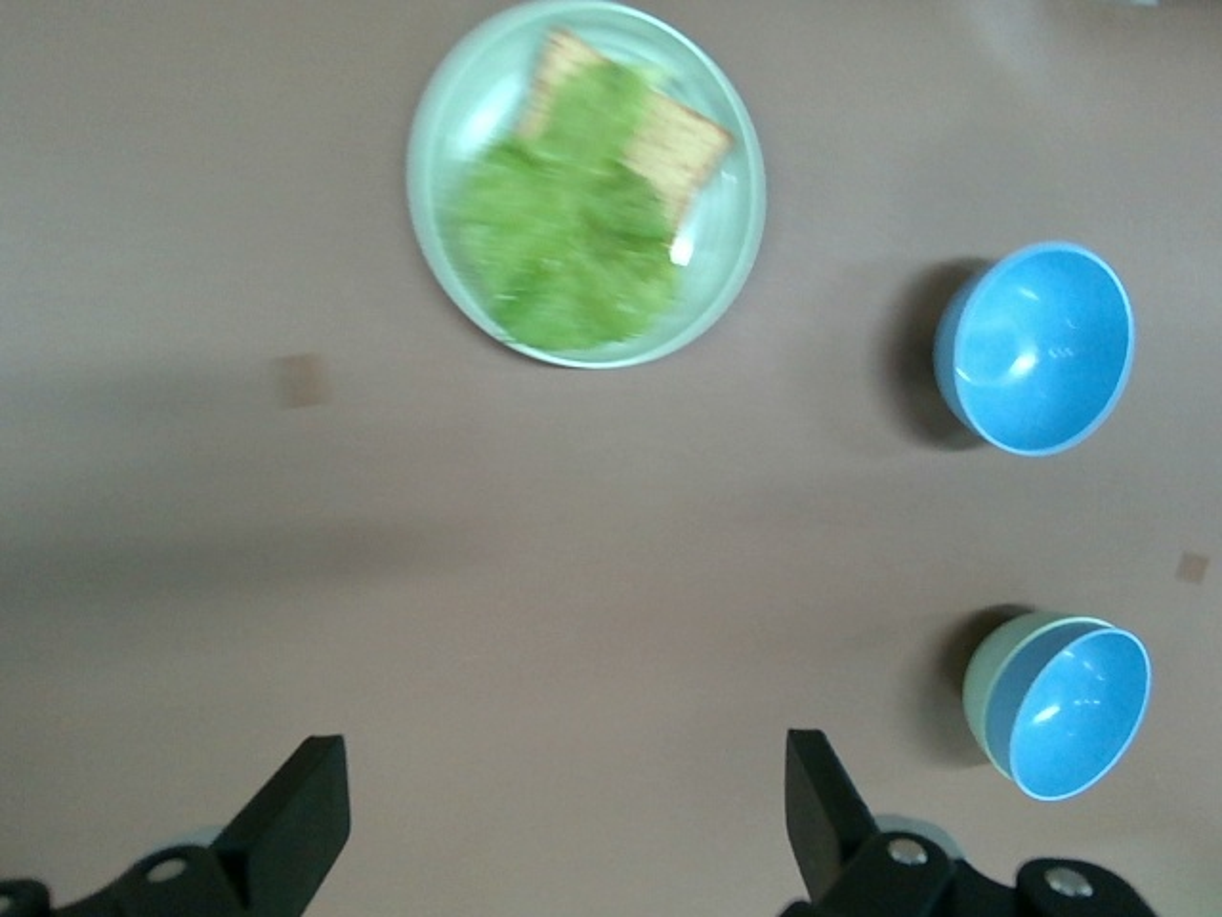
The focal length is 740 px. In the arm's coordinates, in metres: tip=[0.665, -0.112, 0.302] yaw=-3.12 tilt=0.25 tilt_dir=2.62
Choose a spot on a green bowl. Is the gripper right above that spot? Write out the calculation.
Green bowl: pixel (478, 90)
Where the gripper would land: (493, 464)
Gap right in the image ~ 0.002 m
Gap up in the image ~ 0.213 m
Image right, in the arm's axes = (cos(yaw), sin(yaw)) = (cos(-3.12), sin(-3.12)) = (-1.000, -0.022)
Image up, in the arm's axes = (-sin(yaw), cos(yaw)) = (0.022, -1.000)
Move = gap right * image right + gap up * image up = 0.002 * (-1.000, -0.022) + 0.213 * (0.022, -1.000) = (0.003, -0.213) m
New position = tip + move = (0.665, -0.112) + (0.003, -0.213) = (0.668, -0.325) m
Distance to move = sqrt(0.003**2 + (-0.213)**2) = 0.213 m
Lined up (within 0.02 m)? 0.213 >= 0.02, so no
